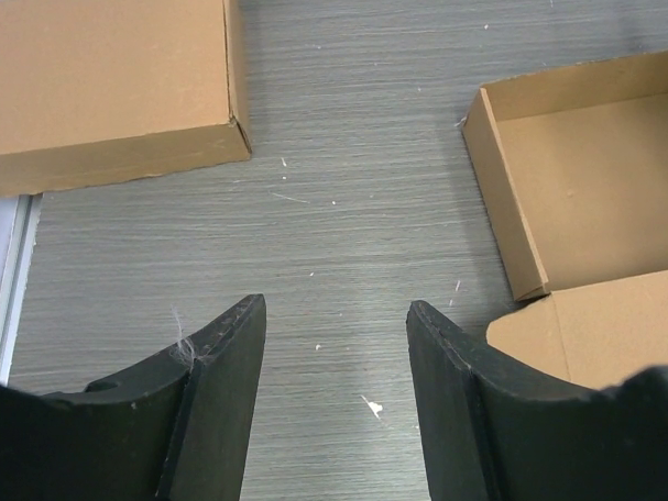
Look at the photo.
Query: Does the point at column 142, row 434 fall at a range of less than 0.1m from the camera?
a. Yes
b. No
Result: a
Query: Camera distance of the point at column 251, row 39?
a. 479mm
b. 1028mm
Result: a
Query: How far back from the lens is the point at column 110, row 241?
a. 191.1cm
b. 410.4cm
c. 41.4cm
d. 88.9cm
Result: c
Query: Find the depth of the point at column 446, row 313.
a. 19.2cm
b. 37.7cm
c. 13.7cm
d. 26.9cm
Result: b
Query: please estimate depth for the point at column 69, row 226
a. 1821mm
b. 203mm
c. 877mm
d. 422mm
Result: d
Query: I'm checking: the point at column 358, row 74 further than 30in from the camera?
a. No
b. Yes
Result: a
